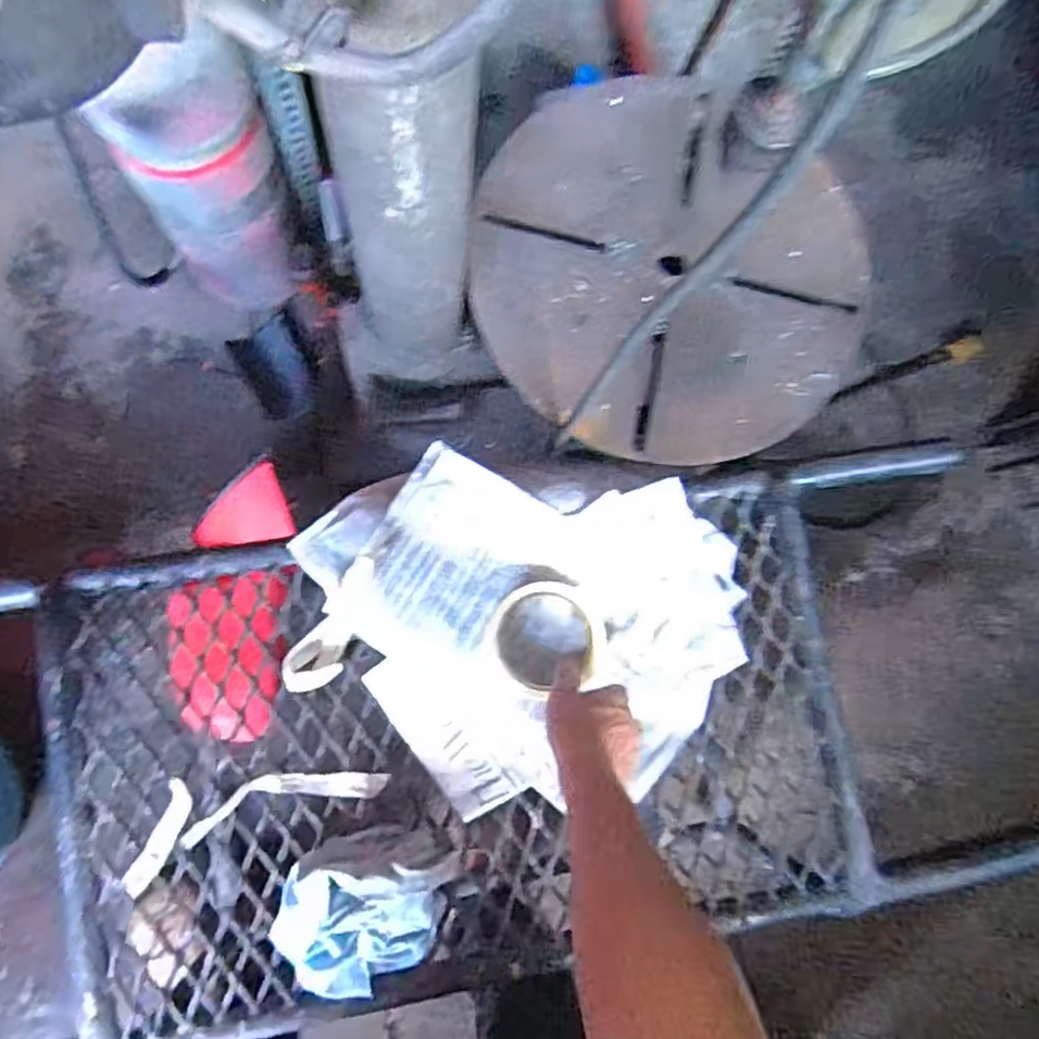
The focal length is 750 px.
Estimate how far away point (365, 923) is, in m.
0.55
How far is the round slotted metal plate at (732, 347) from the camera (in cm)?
72.6
